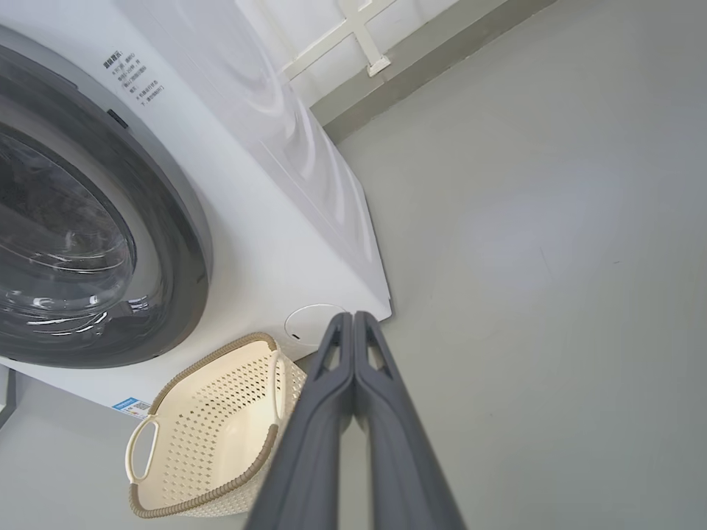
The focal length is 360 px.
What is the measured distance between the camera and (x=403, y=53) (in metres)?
1.05

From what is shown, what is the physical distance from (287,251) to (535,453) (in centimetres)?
34.5

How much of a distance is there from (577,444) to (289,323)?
1.230ft

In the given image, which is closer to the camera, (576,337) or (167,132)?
(167,132)

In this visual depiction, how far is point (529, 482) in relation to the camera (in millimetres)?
347

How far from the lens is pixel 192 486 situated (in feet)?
1.79

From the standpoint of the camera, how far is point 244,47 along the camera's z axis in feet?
1.62

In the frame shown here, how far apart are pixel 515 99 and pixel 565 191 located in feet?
1.04

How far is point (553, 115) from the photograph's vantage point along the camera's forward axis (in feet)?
2.13

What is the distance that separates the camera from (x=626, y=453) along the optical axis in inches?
12.58

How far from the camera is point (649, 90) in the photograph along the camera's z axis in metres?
0.56

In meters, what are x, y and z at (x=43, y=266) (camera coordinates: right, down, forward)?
(-0.395, 0.003, 0.435)

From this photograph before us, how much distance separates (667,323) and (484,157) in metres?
0.42

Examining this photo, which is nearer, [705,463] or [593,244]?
[705,463]

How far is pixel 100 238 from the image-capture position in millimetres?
403

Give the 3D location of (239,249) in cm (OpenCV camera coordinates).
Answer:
(-13.8, -1.9, 43.6)

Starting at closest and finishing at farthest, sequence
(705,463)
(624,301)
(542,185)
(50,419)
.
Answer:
(705,463)
(624,301)
(542,185)
(50,419)

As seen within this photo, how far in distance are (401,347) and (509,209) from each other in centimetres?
27.8

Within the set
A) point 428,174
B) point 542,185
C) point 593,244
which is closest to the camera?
point 593,244

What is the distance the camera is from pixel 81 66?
0.949 ft

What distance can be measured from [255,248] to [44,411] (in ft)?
4.45

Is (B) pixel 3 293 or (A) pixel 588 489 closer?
(A) pixel 588 489

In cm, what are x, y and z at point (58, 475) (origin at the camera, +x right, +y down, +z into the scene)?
(-77.2, 55.4, 88.2)
